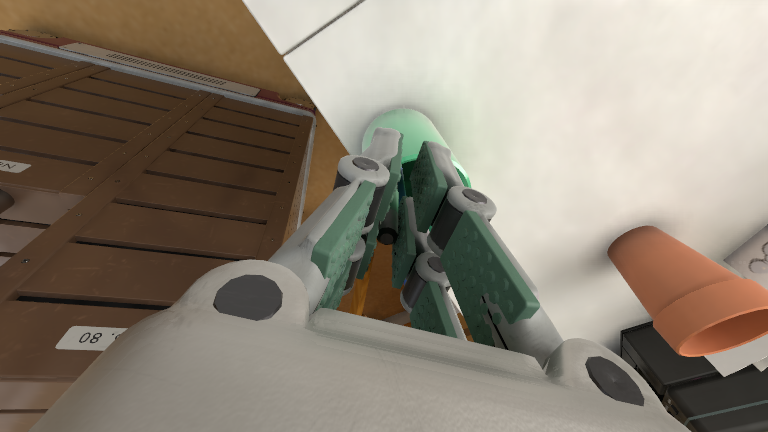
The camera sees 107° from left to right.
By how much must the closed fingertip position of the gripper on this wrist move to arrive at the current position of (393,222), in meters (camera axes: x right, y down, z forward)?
(-0.001, 0.010, 0.002)

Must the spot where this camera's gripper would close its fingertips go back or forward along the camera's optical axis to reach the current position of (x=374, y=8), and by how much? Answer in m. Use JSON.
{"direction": "forward", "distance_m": 0.070}

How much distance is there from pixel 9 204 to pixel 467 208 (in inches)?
23.18

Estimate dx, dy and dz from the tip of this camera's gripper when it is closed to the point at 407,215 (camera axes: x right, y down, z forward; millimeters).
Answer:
(5, 7, 2)

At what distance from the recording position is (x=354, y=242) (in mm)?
74

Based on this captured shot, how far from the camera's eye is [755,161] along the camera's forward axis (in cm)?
32.0

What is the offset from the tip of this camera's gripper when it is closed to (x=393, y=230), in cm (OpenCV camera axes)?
(-0.1, 1.3, -0.3)

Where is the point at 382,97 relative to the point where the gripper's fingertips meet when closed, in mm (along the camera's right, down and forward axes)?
(-7, -91, 108)

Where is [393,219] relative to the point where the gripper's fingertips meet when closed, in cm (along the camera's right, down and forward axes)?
(-0.1, 0.9, 0.4)

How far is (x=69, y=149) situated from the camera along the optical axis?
0.443 meters

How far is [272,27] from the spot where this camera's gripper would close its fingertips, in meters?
0.166

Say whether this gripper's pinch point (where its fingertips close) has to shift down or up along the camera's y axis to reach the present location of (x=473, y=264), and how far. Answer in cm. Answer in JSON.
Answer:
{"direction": "down", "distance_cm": 2.0}

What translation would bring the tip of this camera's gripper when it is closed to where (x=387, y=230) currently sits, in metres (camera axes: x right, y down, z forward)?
(-0.004, 0.013, -0.004)

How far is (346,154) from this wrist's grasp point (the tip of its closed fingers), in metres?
0.974

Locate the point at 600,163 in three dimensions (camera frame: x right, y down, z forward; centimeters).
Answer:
(22.8, -5.5, 30.1)

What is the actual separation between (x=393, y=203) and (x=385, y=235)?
0.025 m

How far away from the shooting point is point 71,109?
53.0 cm

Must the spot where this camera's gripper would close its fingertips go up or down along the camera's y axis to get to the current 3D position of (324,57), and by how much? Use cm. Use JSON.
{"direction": "up", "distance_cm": 11.2}

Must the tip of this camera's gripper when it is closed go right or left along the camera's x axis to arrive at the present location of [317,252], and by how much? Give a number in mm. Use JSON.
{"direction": "left", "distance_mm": 18}
